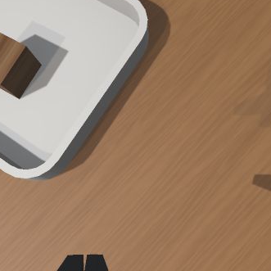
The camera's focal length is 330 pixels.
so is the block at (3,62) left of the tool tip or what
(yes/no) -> yes
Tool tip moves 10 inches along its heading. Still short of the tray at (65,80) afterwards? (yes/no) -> no
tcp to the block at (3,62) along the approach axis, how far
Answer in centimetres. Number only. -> 12.6
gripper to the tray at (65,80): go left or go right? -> left
